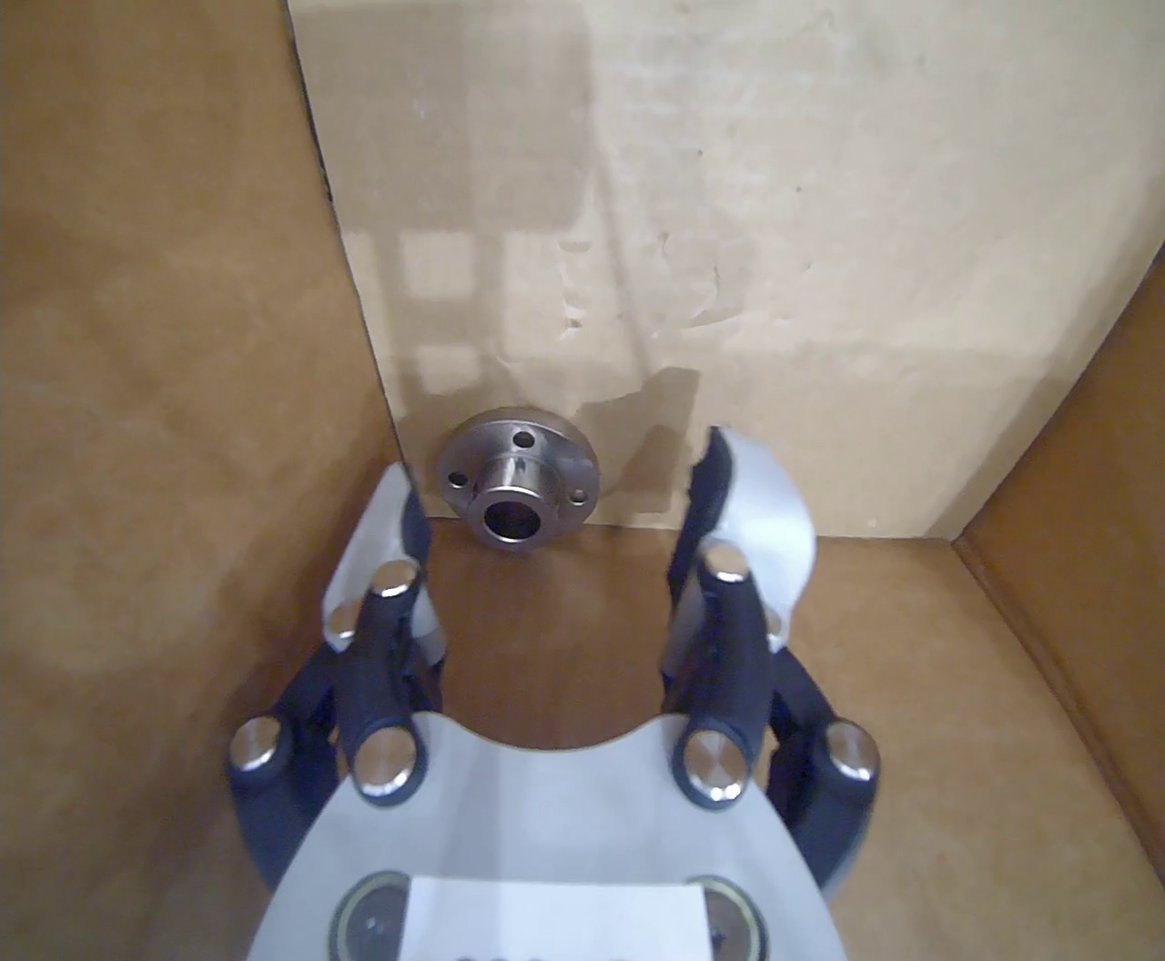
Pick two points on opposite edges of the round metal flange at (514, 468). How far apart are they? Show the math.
True span ≈ 5.0 cm
Opposite edges: (487, 412), (549, 540)
Span in the image = √((549 − 487)² + (540 − 412)²) = 142 px
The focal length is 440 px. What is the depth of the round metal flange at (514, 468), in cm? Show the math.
Depth = focal length × true span ÷ span in the image = 440 × 5.0 ÷ 142 = 15.5 cm
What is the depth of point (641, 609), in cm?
15.7
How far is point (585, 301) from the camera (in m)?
0.123
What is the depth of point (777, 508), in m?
0.096
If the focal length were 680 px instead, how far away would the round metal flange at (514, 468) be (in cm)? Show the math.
Depth = focal length × true span ÷ span in the image = 680 × 5.0 ÷ 142 = 23.9 cm
